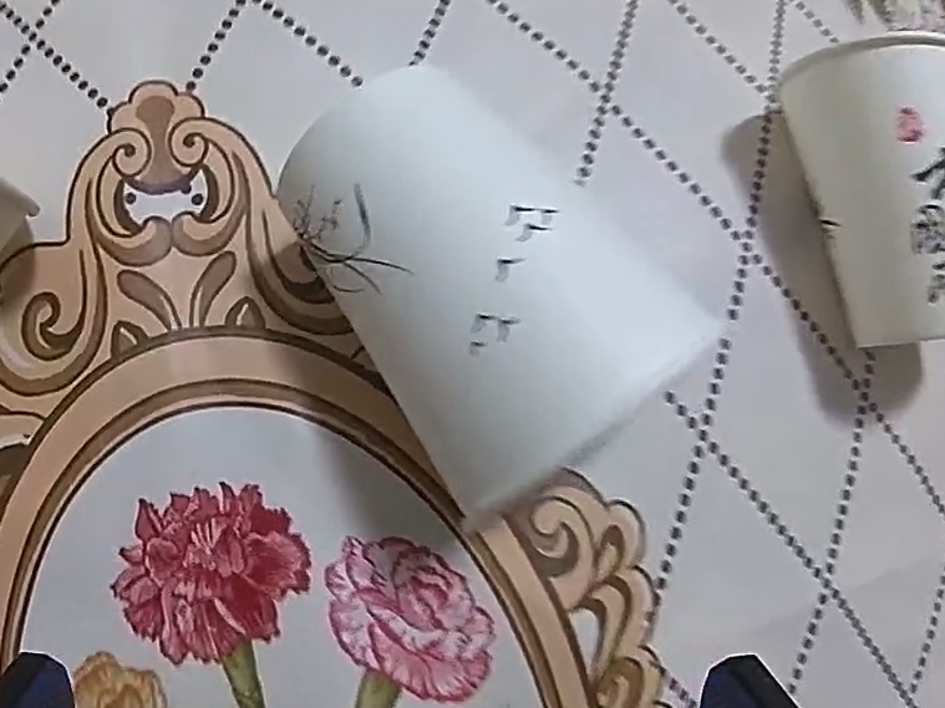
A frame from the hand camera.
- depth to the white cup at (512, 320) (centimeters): 13.8
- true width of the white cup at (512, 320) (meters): 0.056
